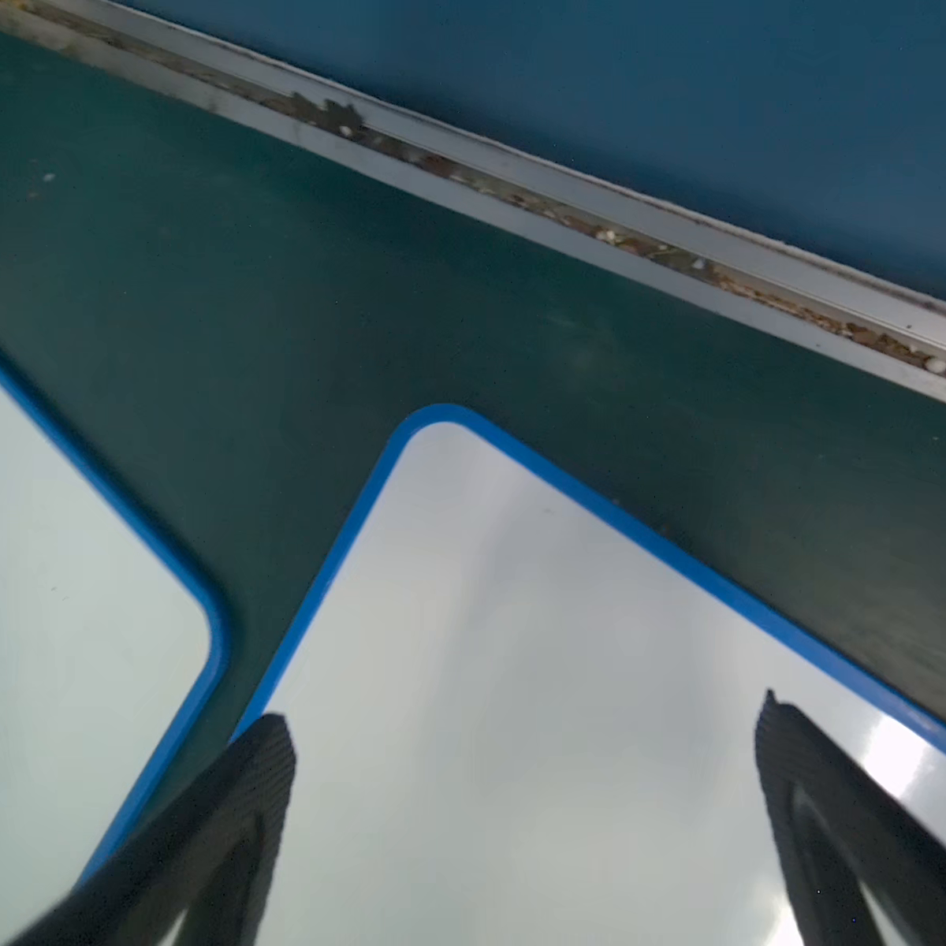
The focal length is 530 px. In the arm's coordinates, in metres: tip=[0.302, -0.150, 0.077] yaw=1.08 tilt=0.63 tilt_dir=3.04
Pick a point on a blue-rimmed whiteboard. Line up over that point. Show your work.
Blue-rimmed whiteboard: pixel (519, 678)
Going straight down, the gripper lands at: (575, 654)
Offset right in the image ~ -0.018 m
Offset up in the image ~ -0.007 m
Image right, in the arm's axes = (cos(yaw), sin(yaw)) = (cos(1.08), sin(1.08)) = (0.471, 0.882)
Image up, in the arm's axes = (-sin(yaw), cos(yaw)) = (-0.882, 0.471)
Move = offset right * image right + offset up * image up = -0.018 * (0.471, 0.882) + (-0.007) * (-0.882, 0.471) = (-0.002, -0.019) m
Goal = tip + move = (0.302, -0.150) + (-0.002, -0.019) = (0.300, -0.169) m
Length of the move = sqrt((-0.002)**2 + (-0.019)**2) = 0.019 m
Lined up before moving (within 0.02 m)? 0.019 < 0.02, so yes
